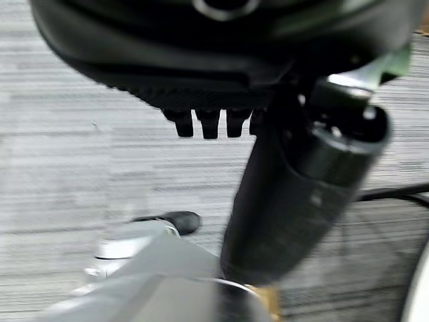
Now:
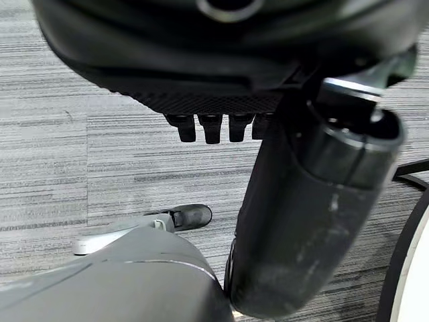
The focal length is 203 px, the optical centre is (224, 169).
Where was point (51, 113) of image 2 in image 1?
[79, 125]
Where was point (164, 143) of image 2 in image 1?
[182, 156]
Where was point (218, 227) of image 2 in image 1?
hidden
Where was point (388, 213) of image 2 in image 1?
[400, 232]
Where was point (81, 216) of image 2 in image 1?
[101, 222]
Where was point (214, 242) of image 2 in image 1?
hidden
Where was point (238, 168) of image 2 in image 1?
hidden
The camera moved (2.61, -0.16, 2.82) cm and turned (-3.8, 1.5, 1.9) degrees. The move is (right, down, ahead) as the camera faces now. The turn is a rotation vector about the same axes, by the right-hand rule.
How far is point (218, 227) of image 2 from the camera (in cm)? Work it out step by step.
Match in image 1: hidden, so can't triangulate
Depth ≈ 57.9 cm
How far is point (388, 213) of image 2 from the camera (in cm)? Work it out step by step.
Match in image 1: (400, 232)
Lens distortion: small
With the camera's turn undone = (400, 232) rotated by (3.8, -1.5, -1.9) degrees = (390, 211)
Parallax in x = 390 - 388 = 2 px, too small to triangulate
Depth ≈ 65.2 cm
